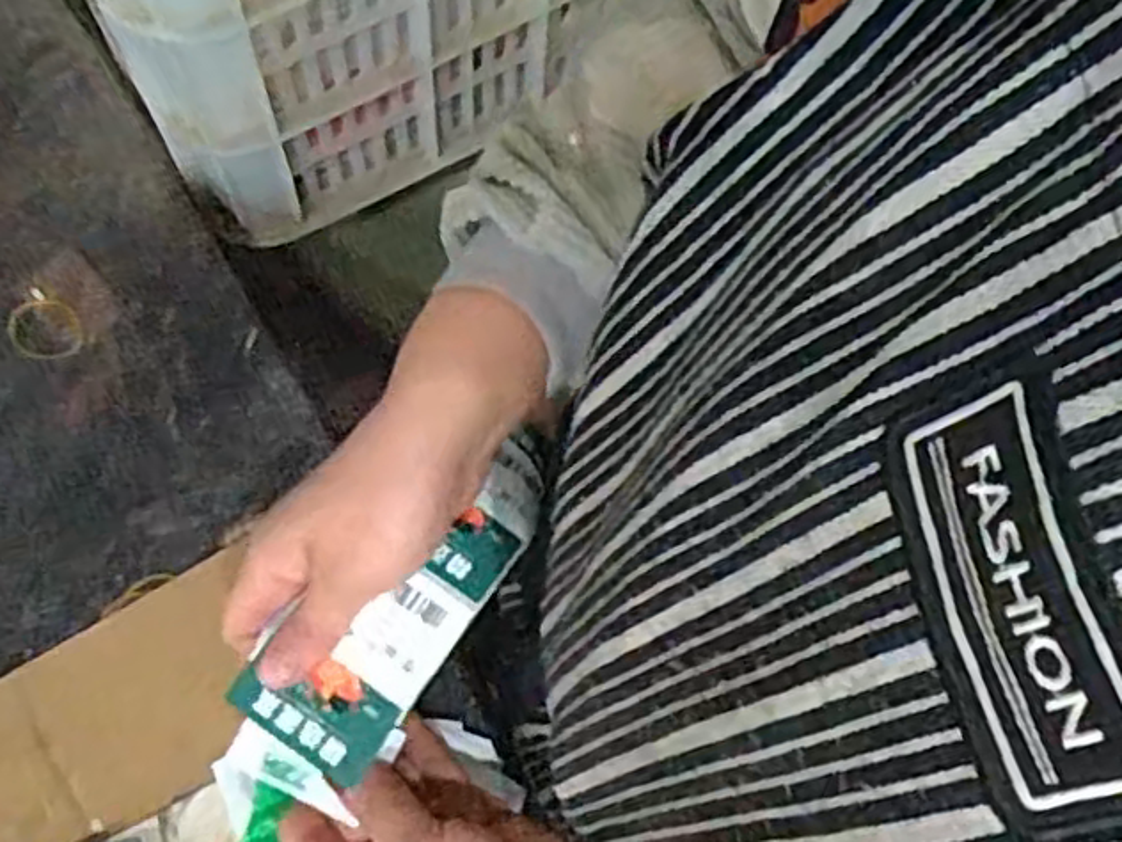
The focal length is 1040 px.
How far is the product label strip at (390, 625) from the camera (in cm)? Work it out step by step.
Edge pixels: (527, 432), (297, 755)
True span ≈ 15.5 cm
Span in the image = √((527 − 297)² + (755 − 432)²) = 397 px
Depth = focal length × true span ÷ span in the image = 1040 × 15.5 ÷ 397 = 40.6 cm
